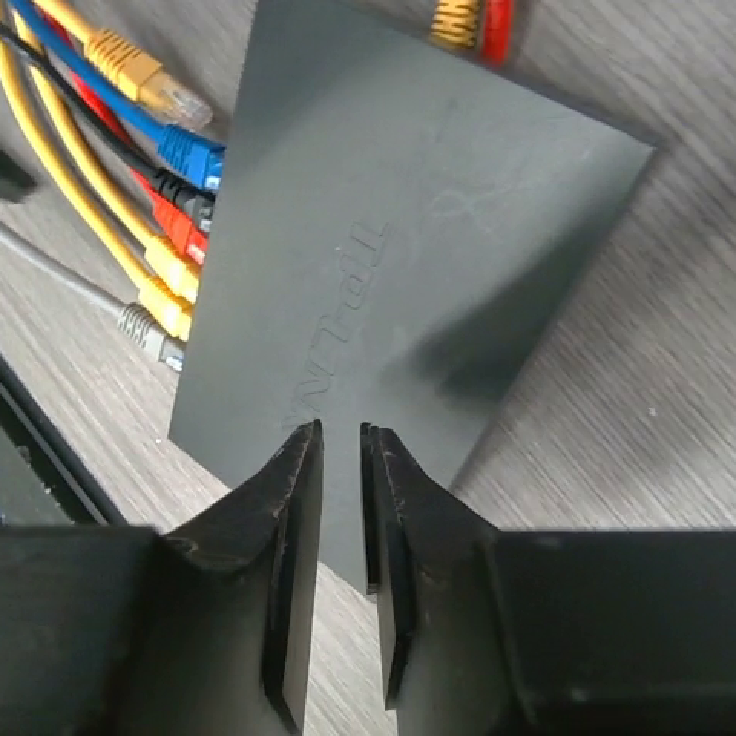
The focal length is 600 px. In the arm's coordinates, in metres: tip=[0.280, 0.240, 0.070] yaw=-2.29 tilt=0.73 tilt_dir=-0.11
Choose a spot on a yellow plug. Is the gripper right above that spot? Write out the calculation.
Yellow plug: pixel (138, 75)
Spot straight below the gripper: (382, 408)
Error right in the picture ~ -0.093 m
Error up in the picture ~ 0.094 m
Picture right, in the arm's axes = (cos(yaw), sin(yaw)) = (cos(-2.29), sin(-2.29)) = (-0.659, -0.752)
Picture up, in the arm's axes = (-sin(yaw), cos(yaw)) = (0.752, -0.659)
Move = error right * picture right + error up * picture up = -0.093 * (-0.659, -0.752) + 0.094 * (0.752, -0.659) = (0.132, 0.008) m
Target = tip + move = (0.280, 0.240) + (0.132, 0.008) = (0.412, 0.248) m
Length of the move = sqrt(0.132**2 + 0.008**2) = 0.132 m
Lined up (within 0.02 m)? 0.132 >= 0.02, so no
